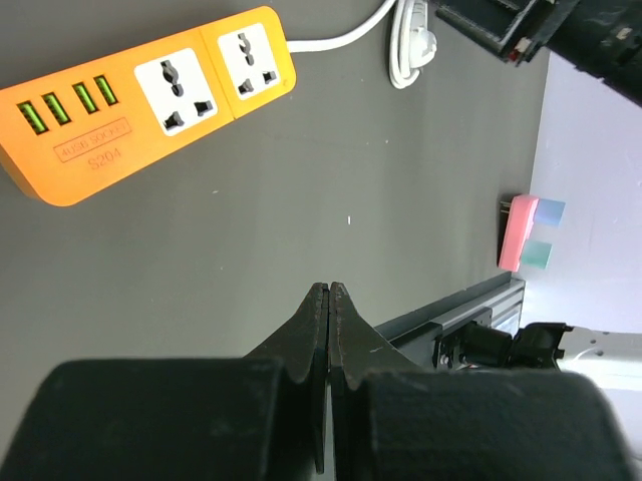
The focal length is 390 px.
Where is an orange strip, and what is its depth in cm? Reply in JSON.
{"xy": [140, 100], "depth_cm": 17.9}
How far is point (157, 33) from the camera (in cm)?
20.9
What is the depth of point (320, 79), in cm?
30.3
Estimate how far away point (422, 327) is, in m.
0.52
